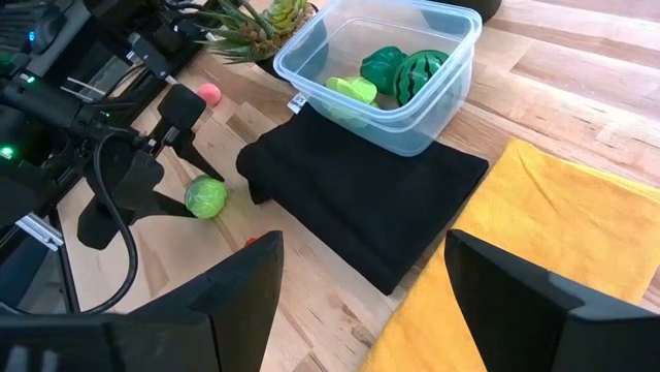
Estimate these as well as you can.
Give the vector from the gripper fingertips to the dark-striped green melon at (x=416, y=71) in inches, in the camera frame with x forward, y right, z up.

(7.2, 2.3, 4.7)

